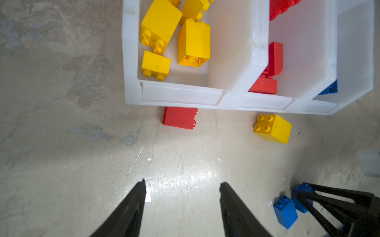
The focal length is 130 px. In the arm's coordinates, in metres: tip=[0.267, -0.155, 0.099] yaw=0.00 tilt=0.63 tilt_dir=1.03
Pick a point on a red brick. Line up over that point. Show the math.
Red brick: at (178, 118)
Going straight down, the gripper lands at: (163, 161)
Offset right in the image ≈ 0.016 m
Offset up in the image ≈ 0.052 m
Image right, in the arm's axes = (cos(yaw), sin(yaw)) = (cos(0.00), sin(0.00)) = (1.000, 0.000)
Image up, in the arm's axes = (-sin(yaw), cos(yaw)) = (0.000, 1.000)
Move = offset right · image right + offset up · image up = 0.016 · (1.000, 0.000) + 0.052 · (0.000, 1.000) = (0.016, 0.052) m
New position = tip + move = (0.267, -0.155) + (0.016, 0.052) = (0.283, -0.103) m
Distance to move = √(0.016² + 0.052²) = 0.054 m
Lined up before moving (within 0.02 m)? 0.054 ≥ 0.02, so no
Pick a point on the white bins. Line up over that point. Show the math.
White bins: at (180, 95)
Going straight down, the gripper lands at: (163, 161)
Offset right in the image ≈ 0.010 m
Offset up in the image ≈ 0.073 m
Image right, in the arm's axes = (cos(yaw), sin(yaw)) = (cos(0.00), sin(0.00)) = (1.000, 0.000)
Image up, in the arm's axes = (-sin(yaw), cos(yaw)) = (0.000, 1.000)
Move = offset right · image right + offset up · image up = 0.010 · (1.000, 0.000) + 0.073 · (0.000, 1.000) = (0.010, 0.073) m
New position = tip + move = (0.267, -0.155) + (0.010, 0.073) = (0.277, -0.082) m
Distance to move = √(0.010² + 0.073²) = 0.074 m
Lined up before moving (within 0.02 m)? 0.074 ≥ 0.02, so no
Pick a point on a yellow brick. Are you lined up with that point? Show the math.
Yellow brick: at (273, 128)
Going straight down, the gripper lands at: (163, 161)
Offset right in the image ≈ 0.156 m
Offset up in the image ≈ 0.038 m
Image right, in the arm's axes = (cos(yaw), sin(yaw)) = (cos(0.00), sin(0.00)) = (1.000, 0.000)
Image up, in the arm's axes = (-sin(yaw), cos(yaw)) = (0.000, 1.000)
Move = offset right · image right + offset up · image up = 0.156 · (1.000, 0.000) + 0.038 · (0.000, 1.000) = (0.156, 0.038) m
New position = tip + move = (0.267, -0.155) + (0.156, 0.038) = (0.423, -0.117) m
Distance to move = √(0.156² + 0.038²) = 0.161 m
Lined up (within 0.02 m)? 0.161 ≥ 0.02, so no
